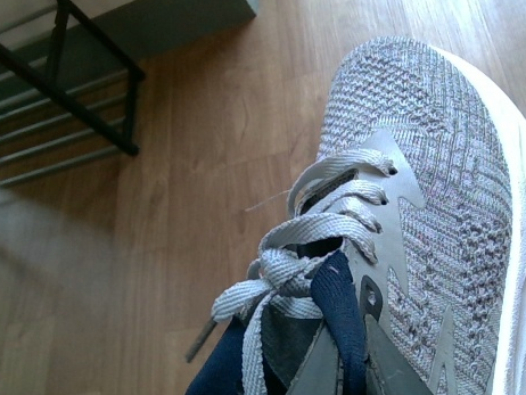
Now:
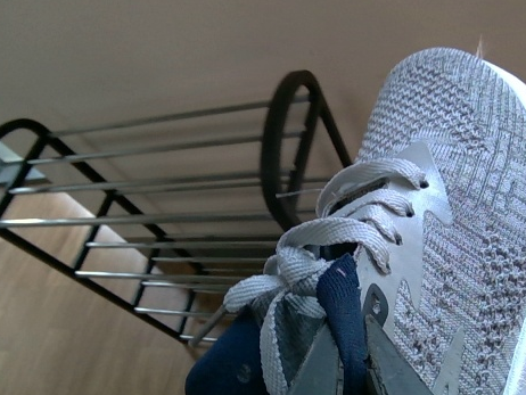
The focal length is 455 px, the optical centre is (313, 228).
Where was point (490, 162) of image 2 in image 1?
moved
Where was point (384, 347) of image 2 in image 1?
on the gripper
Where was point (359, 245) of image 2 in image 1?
moved
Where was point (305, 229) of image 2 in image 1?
moved
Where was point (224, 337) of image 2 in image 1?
on the gripper
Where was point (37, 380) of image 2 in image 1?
out of view
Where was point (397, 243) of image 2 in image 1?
moved
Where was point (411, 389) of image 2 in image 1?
on the gripper
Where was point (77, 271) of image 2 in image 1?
out of view
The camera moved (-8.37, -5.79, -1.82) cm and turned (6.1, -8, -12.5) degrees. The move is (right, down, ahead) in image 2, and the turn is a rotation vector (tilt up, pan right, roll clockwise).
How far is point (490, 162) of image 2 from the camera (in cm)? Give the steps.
In image 1: it moved, so can't triangulate
Depth by eye: about 16.0 cm
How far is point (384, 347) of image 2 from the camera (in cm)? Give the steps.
In image 1: it moves with the camera, so can't triangulate
Depth by eye: about 8.5 cm
